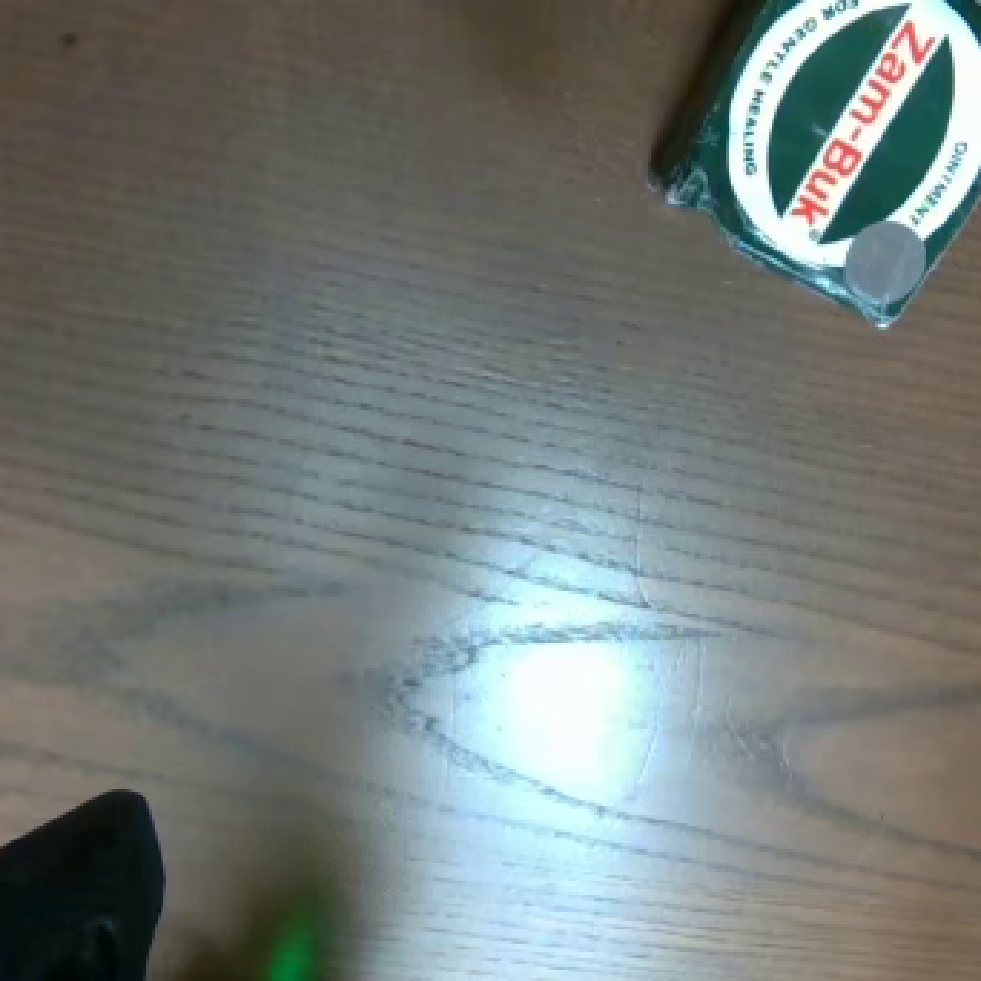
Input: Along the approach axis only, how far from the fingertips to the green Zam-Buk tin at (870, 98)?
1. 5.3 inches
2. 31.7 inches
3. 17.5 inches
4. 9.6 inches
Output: 1
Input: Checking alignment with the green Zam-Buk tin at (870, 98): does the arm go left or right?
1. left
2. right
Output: 2
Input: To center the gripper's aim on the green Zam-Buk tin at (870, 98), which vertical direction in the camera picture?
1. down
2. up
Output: 2
